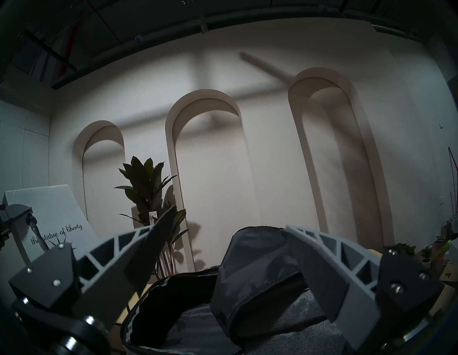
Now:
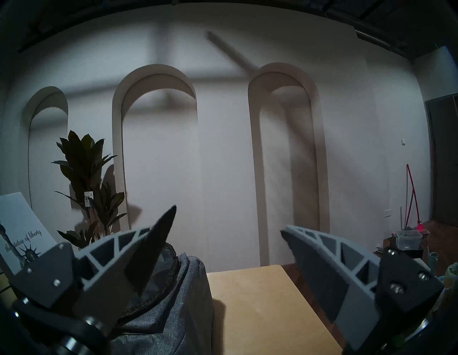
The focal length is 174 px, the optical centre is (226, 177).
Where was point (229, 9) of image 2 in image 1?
[255, 28]
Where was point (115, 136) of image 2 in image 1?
[171, 159]
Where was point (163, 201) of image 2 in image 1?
[219, 216]
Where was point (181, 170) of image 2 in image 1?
[234, 183]
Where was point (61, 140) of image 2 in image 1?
[125, 165]
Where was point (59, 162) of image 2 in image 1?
[122, 187]
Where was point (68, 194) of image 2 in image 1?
[131, 216]
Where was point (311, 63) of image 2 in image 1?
[342, 63]
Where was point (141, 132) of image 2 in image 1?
[193, 153]
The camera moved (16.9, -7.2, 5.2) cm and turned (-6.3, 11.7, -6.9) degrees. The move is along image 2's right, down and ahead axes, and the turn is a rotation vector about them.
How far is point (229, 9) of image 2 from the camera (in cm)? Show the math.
Same point in image 1: (255, 28)
Lens distortion: too large to triangulate
Depth by eye: about 160.5 cm
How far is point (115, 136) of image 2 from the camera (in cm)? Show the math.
Same point in image 1: (171, 159)
Lens distortion: too large to triangulate
Depth by eye: about 156.0 cm
